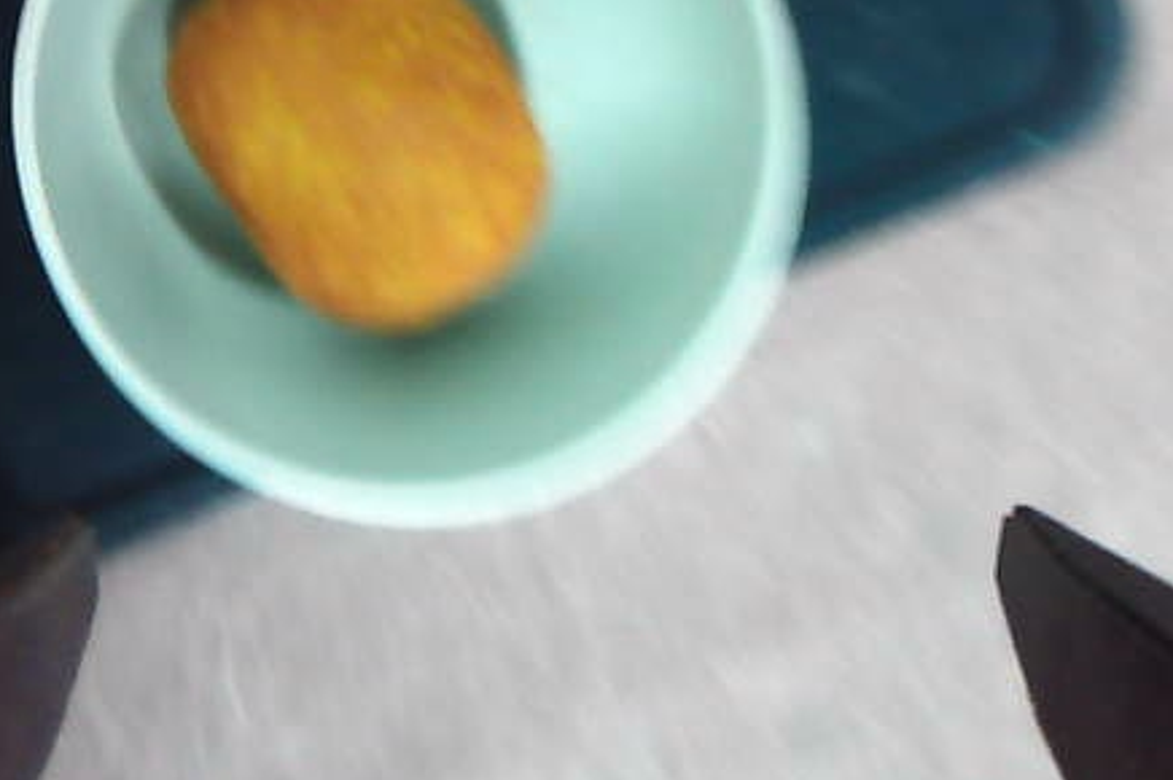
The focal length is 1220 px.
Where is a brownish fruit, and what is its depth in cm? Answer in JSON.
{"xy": [351, 106], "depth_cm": 20.1}
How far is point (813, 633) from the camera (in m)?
0.27
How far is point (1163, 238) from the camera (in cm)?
27.6
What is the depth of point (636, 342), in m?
0.21
